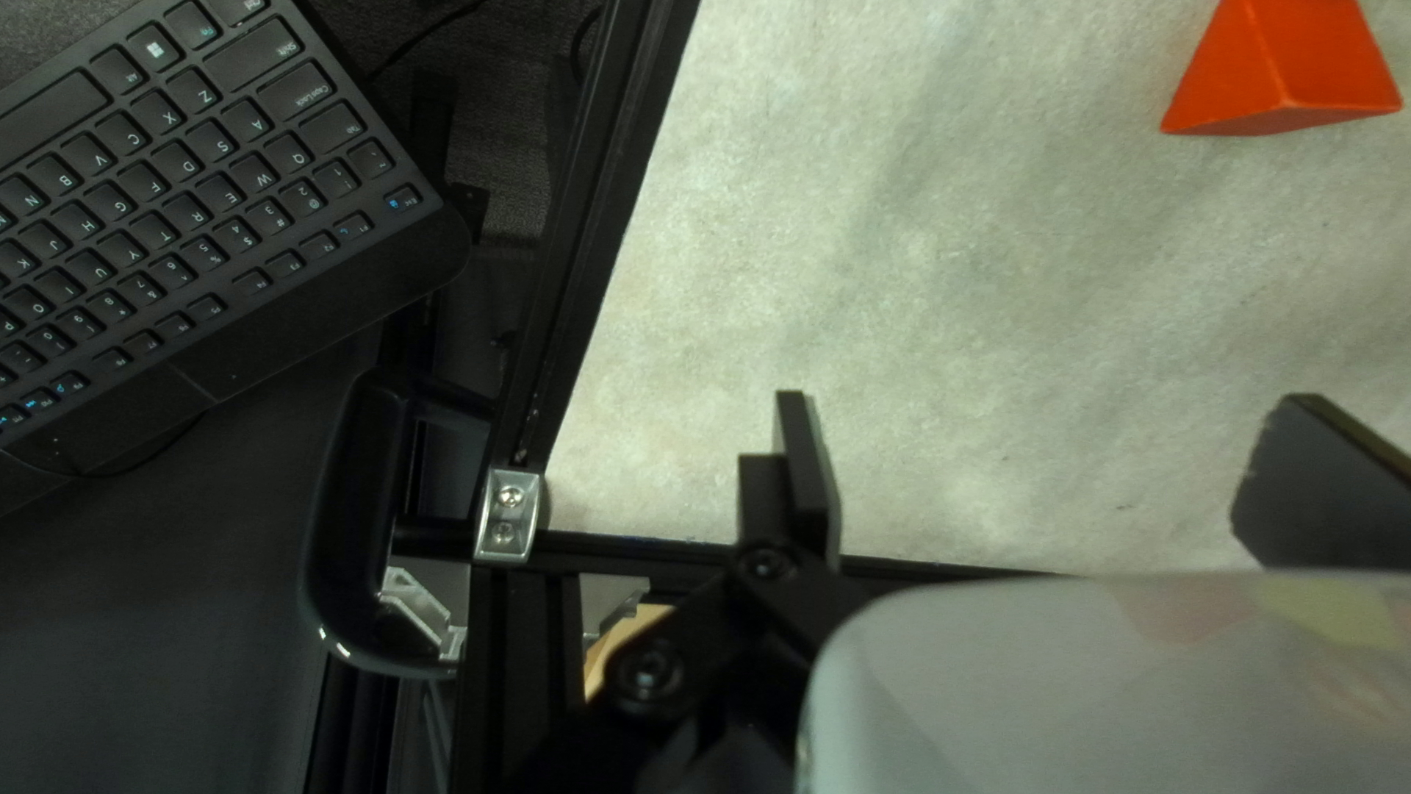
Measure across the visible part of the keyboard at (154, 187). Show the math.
True size ≈ 18.0 cm
Edges: (78, 42), (255, 380)
Size in pixels = √((255 - 78)² + (380 - 42)²) = 382 px
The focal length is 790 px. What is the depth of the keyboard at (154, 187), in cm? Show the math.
Depth = focal length · true size / size in pixels = 790 · 18.0 / 382 = 37.2 cm
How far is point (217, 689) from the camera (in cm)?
58.4
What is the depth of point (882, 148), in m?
0.228
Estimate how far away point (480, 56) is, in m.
1.008
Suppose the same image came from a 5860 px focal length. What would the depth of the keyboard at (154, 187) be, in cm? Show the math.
Depth = focal length · true size / size in pixels = 5860 · 18.0 / 382 = 276.1 cm
